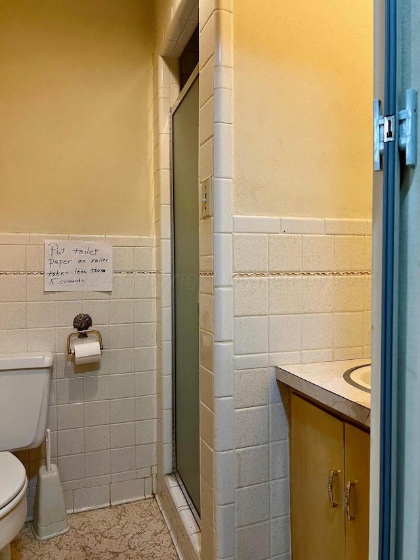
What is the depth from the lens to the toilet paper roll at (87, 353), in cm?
177.3
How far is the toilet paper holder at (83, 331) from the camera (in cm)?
185.4
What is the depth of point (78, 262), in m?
1.84
